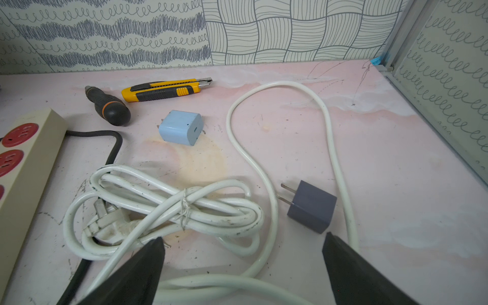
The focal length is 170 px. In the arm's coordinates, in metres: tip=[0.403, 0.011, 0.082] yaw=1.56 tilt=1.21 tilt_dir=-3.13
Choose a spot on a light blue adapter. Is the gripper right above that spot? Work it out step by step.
Light blue adapter: pixel (180, 127)
Where the gripper would land: (245, 270)
Gap right in the picture ≈ -0.083 m
Gap up in the picture ≈ 0.141 m
Picture right, in the arm's axes = (cos(yaw), sin(yaw)) = (cos(1.56), sin(1.56)) = (0.011, 1.000)
Picture up, in the arm's axes = (-sin(yaw), cos(yaw)) = (-1.000, 0.011)
Move = gap right · picture right + gap up · picture up = -0.083 · (0.011, 1.000) + 0.141 · (-1.000, 0.011) = (-0.142, -0.081) m
Target = tip + move = (0.403, 0.011) + (-0.142, -0.081) = (0.261, -0.070) m
Length of the move = √((-0.142)² + (-0.081)²) = 0.163 m
Lined up (within 0.02 m)? 0.163 ≥ 0.02, so no
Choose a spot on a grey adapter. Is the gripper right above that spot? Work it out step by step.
Grey adapter: pixel (311, 210)
Where the gripper would land: (245, 270)
Gap right in the picture ≈ 0.058 m
Gap up in the picture ≈ 0.037 m
Picture right, in the arm's axes = (cos(yaw), sin(yaw)) = (cos(1.56), sin(1.56)) = (0.011, 1.000)
Picture up, in the arm's axes = (-sin(yaw), cos(yaw)) = (-1.000, 0.011)
Move = gap right · picture right + gap up · picture up = 0.058 · (0.011, 1.000) + 0.037 · (-1.000, 0.011) = (-0.036, 0.058) m
Target = tip + move = (0.403, 0.011) + (-0.036, 0.058) = (0.367, 0.069) m
Length of the move = √((-0.036)² + 0.058²) = 0.068 m
Lined up (within 0.02 m)? 0.068 ≥ 0.02, so no
